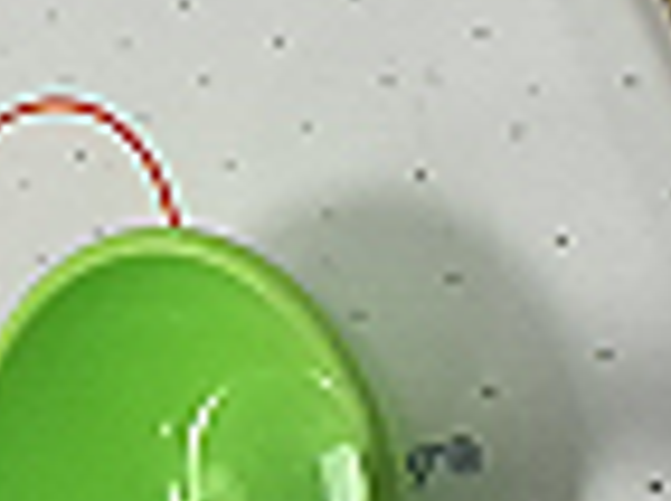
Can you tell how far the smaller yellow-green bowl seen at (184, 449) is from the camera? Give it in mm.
213 mm

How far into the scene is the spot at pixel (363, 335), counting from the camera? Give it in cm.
20.3 cm

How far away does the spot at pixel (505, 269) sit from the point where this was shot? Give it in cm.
18.5 cm

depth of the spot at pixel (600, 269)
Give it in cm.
17.4 cm

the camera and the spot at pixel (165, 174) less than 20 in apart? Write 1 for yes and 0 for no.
1

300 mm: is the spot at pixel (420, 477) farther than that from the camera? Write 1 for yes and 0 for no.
0

